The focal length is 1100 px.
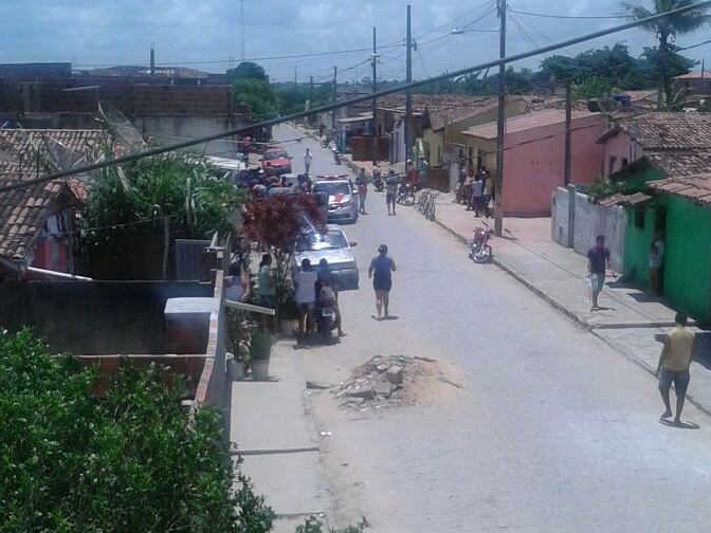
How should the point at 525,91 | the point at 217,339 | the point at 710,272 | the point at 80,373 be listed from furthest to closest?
the point at 525,91 → the point at 710,272 → the point at 217,339 → the point at 80,373

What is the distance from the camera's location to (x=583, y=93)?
201 ft

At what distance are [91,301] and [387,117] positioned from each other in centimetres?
6047

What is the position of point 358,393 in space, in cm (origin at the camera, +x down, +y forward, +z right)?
(179, 1540, 4)

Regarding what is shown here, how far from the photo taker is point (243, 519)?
5.53m

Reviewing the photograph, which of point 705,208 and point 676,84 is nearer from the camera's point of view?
point 705,208

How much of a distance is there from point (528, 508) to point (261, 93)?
5455cm

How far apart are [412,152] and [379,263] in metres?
38.9

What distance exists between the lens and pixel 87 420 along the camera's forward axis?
18.8 feet

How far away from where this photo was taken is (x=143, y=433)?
5587 mm

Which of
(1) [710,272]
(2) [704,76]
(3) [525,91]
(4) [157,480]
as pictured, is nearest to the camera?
(4) [157,480]

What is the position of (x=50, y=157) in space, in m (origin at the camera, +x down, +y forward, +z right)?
(-1.88, 18.91, -5.24)

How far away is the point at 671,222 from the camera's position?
22268 millimetres

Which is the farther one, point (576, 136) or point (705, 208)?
point (576, 136)

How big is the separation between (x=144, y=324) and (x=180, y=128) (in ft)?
85.5

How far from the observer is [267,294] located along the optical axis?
65.1 feet

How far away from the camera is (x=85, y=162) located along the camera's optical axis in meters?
20.2

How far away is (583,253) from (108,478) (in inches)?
989

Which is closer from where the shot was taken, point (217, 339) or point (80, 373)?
point (80, 373)

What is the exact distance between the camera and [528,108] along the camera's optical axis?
50515 mm

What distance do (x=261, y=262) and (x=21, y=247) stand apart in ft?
21.4

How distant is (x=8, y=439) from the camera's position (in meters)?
5.33

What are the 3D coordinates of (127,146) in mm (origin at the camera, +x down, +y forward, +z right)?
(-2087, 19106, -3961)
